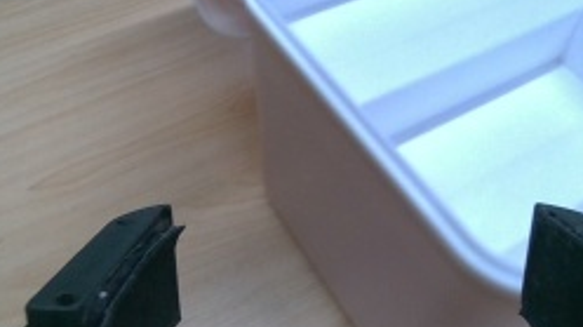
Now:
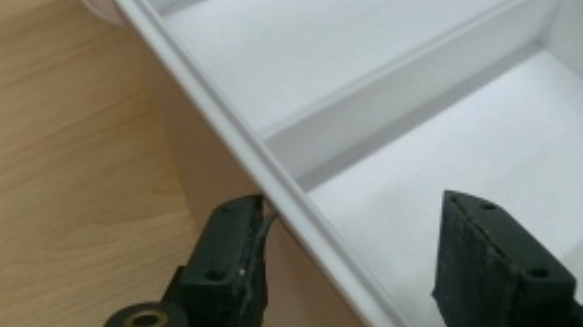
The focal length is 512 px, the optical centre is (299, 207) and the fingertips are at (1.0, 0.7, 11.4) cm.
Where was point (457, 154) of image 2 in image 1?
[487, 138]
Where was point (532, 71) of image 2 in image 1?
[551, 81]
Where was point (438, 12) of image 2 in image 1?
[487, 36]
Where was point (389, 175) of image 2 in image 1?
[436, 149]
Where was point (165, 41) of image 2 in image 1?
[290, 41]
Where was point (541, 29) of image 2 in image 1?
[561, 50]
